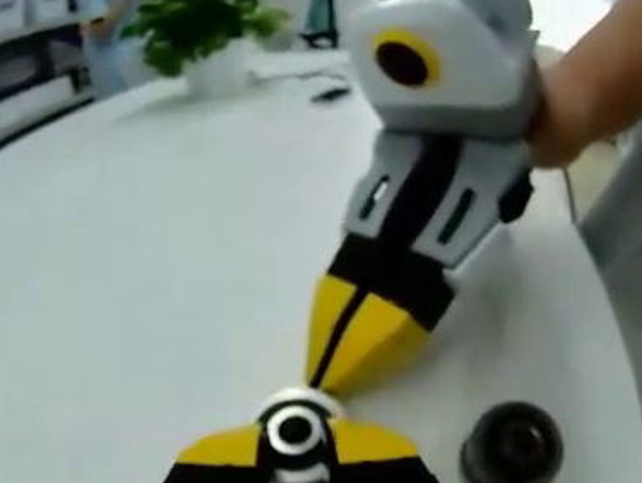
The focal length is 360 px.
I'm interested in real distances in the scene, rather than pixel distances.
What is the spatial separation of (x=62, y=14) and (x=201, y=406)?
97.29 inches

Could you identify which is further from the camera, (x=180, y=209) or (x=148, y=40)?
(x=148, y=40)

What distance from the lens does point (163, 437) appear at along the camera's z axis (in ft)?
0.430

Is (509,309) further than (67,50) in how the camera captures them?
No

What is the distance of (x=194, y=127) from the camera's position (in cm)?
54.0

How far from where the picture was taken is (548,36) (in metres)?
3.626

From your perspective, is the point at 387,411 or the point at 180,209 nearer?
the point at 387,411

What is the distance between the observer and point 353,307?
149mm

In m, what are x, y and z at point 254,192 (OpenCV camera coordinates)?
(-0.059, -0.044, 0.321)

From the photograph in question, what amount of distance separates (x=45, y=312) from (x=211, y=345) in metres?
0.132

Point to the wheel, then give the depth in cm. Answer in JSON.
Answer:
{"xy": [297, 427], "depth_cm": 12.1}

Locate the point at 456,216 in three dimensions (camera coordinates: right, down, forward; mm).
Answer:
(54, -10, 139)

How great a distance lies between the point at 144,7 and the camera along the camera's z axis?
1.926 ft

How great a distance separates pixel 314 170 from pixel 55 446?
31.4cm

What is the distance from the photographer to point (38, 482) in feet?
0.326

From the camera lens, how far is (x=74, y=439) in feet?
0.403

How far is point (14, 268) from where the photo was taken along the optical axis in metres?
0.237

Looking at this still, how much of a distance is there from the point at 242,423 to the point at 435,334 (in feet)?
0.348
